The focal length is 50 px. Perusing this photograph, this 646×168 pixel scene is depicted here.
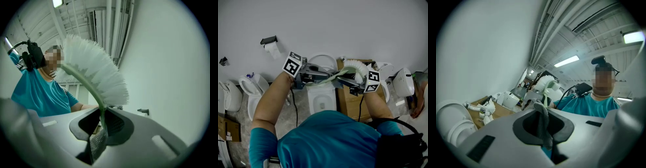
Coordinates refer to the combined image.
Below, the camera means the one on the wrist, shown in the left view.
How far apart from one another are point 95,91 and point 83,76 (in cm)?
3.2

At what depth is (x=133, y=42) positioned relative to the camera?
2.378 feet

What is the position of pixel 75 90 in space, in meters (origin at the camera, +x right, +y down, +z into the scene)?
(-1.903, 0.493, 3.033)

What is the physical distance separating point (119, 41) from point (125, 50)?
0.953 ft

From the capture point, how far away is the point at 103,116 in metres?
0.095

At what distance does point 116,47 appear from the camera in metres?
1.123

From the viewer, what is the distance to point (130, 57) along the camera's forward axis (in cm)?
93.6

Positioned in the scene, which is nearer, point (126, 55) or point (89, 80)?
point (89, 80)

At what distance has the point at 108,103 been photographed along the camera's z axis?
3.54 inches

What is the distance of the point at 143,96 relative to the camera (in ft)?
2.089

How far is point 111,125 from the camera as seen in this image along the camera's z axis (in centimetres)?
7.7

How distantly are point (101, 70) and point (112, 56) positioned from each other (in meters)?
1.457

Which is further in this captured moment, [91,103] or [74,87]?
[74,87]

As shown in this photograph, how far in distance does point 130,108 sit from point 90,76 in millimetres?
1323

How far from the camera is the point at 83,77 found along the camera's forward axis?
0.074 metres

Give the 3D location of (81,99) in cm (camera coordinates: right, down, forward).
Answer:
(-141.8, 103.1, 278.1)

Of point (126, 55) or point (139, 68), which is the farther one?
point (126, 55)
